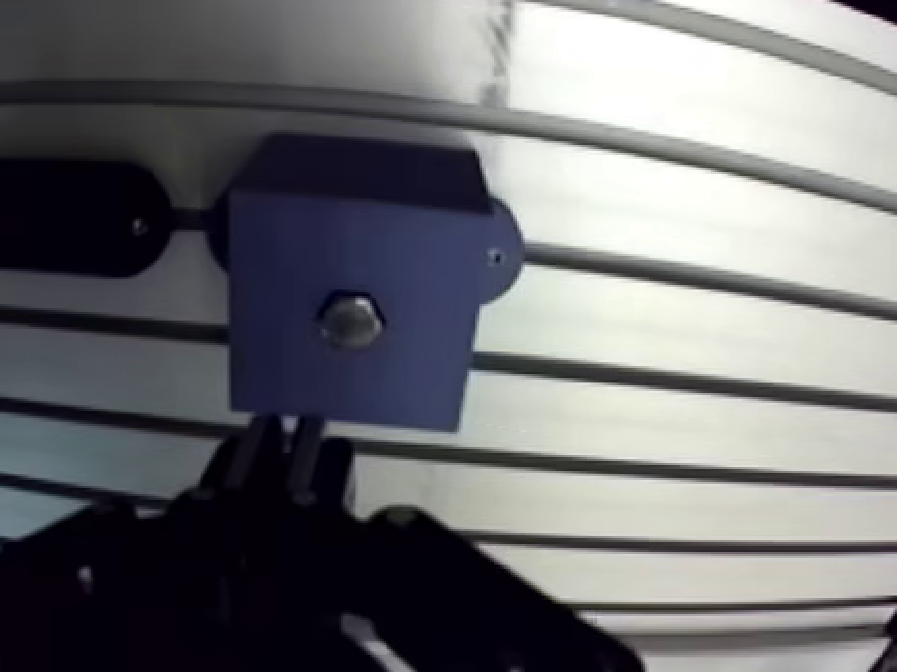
Q1. Does the short metallic bolt at (347, 316) stretch wider than 0.8 cm? (yes/no)
A1. yes

Q2. What's the distance from my viewpoint to the short metallic bolt at (347, 316)? Report lengths in cm.
A2. 21.6 cm

